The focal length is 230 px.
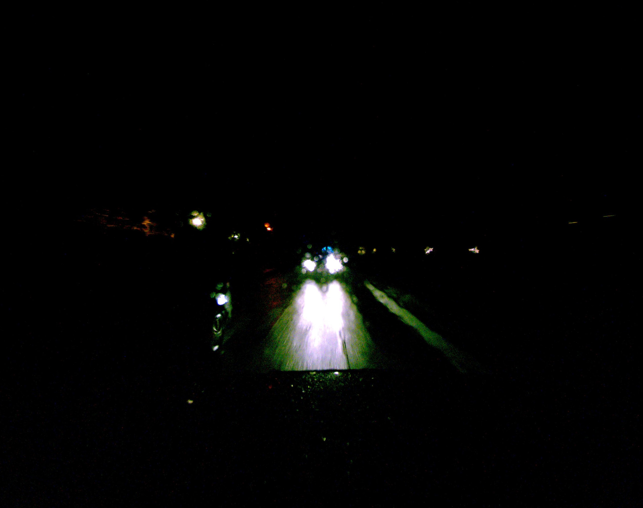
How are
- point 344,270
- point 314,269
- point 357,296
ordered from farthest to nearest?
point 344,270 → point 314,269 → point 357,296

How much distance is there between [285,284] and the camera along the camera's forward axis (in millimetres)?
12349

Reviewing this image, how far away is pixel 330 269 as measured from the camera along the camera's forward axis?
14.9 meters

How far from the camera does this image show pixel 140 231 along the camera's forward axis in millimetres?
20509

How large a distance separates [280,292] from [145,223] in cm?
1859

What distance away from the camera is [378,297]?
7.72 m

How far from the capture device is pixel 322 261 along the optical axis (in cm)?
1408

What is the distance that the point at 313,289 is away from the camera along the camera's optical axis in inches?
413

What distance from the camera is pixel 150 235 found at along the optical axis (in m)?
21.9

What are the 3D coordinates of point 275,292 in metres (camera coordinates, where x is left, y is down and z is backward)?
(2.12, 1.62, -10.12)

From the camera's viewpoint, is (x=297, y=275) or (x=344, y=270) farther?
(x=344, y=270)

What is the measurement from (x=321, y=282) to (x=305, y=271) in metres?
7.74

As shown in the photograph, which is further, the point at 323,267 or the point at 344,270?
the point at 344,270

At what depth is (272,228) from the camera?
28.9m

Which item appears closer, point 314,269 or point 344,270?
point 314,269

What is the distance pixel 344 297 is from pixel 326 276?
571 cm

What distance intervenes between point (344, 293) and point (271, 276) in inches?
365

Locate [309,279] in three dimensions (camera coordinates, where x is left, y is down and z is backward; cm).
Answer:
(84, 148, -1453)

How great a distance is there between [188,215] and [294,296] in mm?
74095

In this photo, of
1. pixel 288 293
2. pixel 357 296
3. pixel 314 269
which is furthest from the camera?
pixel 314 269

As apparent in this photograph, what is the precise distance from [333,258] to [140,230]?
59.4 ft

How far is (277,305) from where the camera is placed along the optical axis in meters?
7.46

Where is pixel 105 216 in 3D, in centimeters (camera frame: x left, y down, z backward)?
(1520, -276, -1578)
